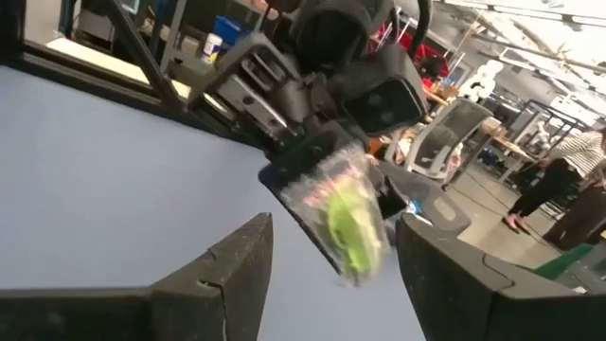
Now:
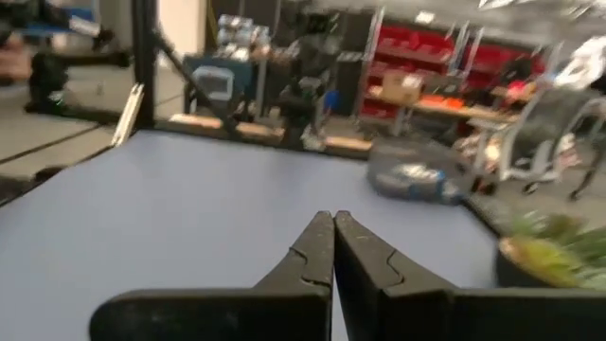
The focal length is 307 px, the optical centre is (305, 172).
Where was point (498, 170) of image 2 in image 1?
[405, 163]
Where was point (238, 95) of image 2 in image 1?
[144, 9]
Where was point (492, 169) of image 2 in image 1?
[401, 161]
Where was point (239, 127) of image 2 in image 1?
[176, 94]
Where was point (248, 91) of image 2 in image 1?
[162, 12]
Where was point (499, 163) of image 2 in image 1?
[407, 157]
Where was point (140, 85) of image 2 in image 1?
out of view
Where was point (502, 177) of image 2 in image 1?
[406, 171]
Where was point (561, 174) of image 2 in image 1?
[447, 174]
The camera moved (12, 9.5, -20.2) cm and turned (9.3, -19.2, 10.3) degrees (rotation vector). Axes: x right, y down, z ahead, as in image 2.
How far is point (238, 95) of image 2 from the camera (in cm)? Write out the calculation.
Match in image 1: (144, 9)
Lens distortion: small
With the camera's turn undone = (144, 9) rotated by (-9.3, 19.2, -10.3) degrees = (247, 100)
Shift in x = 247 − 238 = 9 px, too small to triangulate
Estimated depth ≈ 271.8 cm
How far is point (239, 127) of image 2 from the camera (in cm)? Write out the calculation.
Match in image 1: (176, 94)
Lens distortion: small
With the camera's turn undone = (176, 94) rotated by (-9.3, 19.2, -10.3) degrees = (281, 163)
Shift in x = 281 − 239 = 42 px
Pixels from centre = 281 − 305 = -24 px
Depth = (focal length × move right − pixels from centre × move ahead) / shift = (307 × 12 − (-24) × (-20.2)) / 42 = (3684 − 484.8) / 42 = 3199.2 / 42 = 76.2 cm
